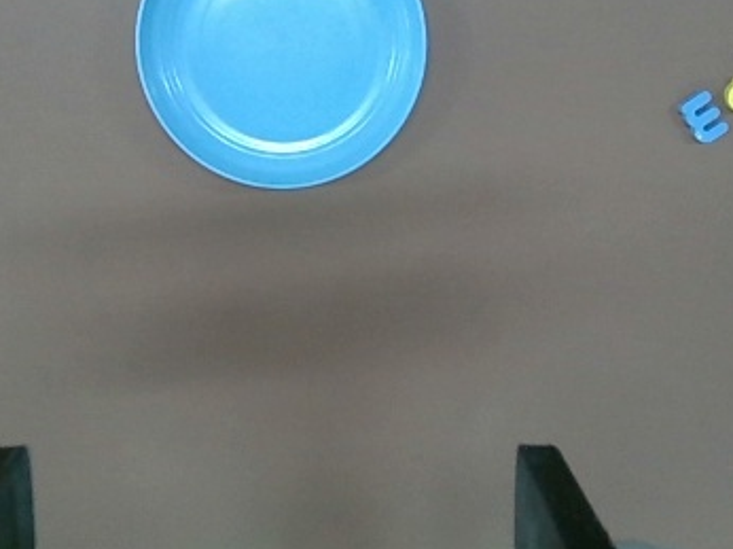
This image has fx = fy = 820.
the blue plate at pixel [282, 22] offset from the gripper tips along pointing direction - 42.0 centimetres
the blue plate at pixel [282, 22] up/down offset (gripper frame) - 11.7 centimetres up
